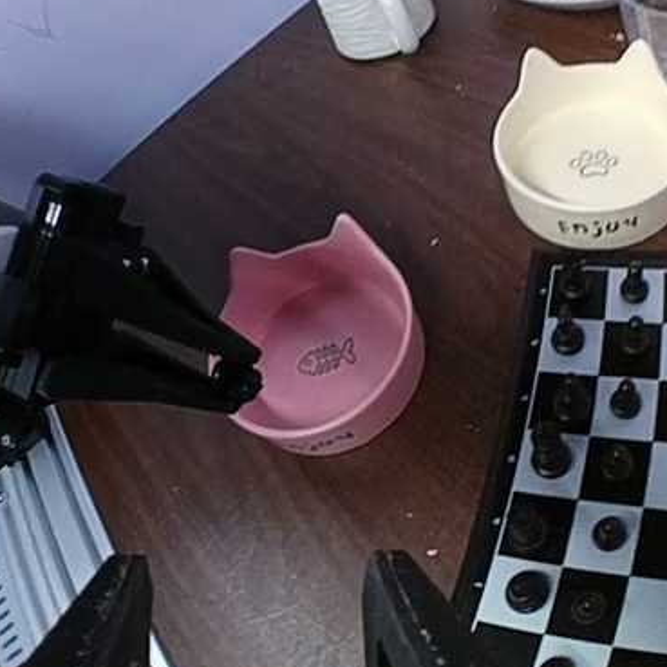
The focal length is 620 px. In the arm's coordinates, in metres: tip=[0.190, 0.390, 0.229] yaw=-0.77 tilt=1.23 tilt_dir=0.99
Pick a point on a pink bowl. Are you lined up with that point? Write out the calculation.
Pink bowl: pixel (324, 306)
Going straight down, the gripper lands at: (471, 655)
Gap right in the image ~ -0.052 m
Gap up in the image ~ 0.221 m
Image right, in the arm's axes = (cos(yaw), sin(yaw)) = (cos(-0.77), sin(-0.77)) = (0.718, -0.696)
Image up, in the arm's axes = (-sin(yaw), cos(yaw)) = (0.696, 0.718)
Move = gap right * image right + gap up * image up = -0.052 * (0.718, -0.696) + 0.221 * (0.696, 0.718) = (0.116, 0.195) m
Goal = tip + move = (0.190, 0.390) + (0.116, 0.195) = (0.306, 0.585) m
Length of the move = sqrt(0.116**2 + 0.195**2) = 0.227 m
Lined up (within 0.02 m)? 0.227 >= 0.02, so no
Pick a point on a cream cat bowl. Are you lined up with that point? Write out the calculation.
Cream cat bowl: pixel (593, 138)
Going straight down, the gripper lands at: (471, 655)
Gap right in the image ~ 0.152 m
Gap up in the image ~ 0.274 m
Image right, in the arm's axes = (cos(yaw), sin(yaw)) = (cos(-0.77), sin(-0.77)) = (0.718, -0.696)
Image up, in the arm's axes = (-sin(yaw), cos(yaw)) = (0.696, 0.718)
Move = gap right * image right + gap up * image up = 0.152 * (0.718, -0.696) + 0.274 * (0.696, 0.718) = (0.300, 0.091) m
Goal = tip + move = (0.190, 0.390) + (0.300, 0.091) = (0.490, 0.481) m
Length of the move = sqrt(0.300**2 + 0.091**2) = 0.313 m
Lined up (within 0.02 m)? 0.313 >= 0.02, so no
